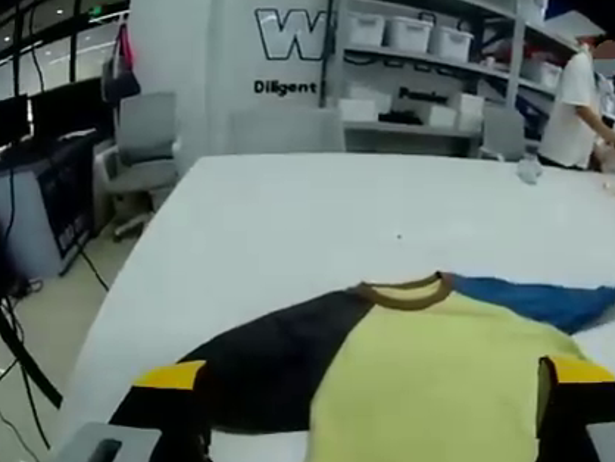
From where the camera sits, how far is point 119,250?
1.889 metres

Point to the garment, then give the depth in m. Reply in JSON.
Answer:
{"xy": [428, 417], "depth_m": 0.237}

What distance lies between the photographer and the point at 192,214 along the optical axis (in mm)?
627

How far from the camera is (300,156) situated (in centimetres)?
101.8

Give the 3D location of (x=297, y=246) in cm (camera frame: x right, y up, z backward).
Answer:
(-1.6, -2.5, -51.7)

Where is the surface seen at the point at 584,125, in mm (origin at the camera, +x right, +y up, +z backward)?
(1433, 567, -1089)

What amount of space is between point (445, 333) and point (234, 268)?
307mm

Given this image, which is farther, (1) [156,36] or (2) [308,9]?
(2) [308,9]

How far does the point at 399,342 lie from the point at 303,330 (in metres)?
0.108

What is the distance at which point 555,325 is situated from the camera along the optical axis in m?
0.307

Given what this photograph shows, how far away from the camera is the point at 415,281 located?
425 mm

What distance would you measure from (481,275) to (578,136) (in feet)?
4.786

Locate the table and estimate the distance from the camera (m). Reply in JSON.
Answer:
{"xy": [325, 218], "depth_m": 0.608}

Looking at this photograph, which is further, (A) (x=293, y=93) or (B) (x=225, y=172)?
(A) (x=293, y=93)

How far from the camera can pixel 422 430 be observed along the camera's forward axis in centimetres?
22.6

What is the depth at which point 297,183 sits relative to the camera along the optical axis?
31.24 inches

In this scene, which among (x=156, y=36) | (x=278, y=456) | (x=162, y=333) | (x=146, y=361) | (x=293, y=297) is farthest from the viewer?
(x=156, y=36)

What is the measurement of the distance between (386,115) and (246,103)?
3.844 feet

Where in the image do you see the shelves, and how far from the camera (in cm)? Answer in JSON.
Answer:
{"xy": [434, 59], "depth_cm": 187.8}

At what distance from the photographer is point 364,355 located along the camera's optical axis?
0.311 meters
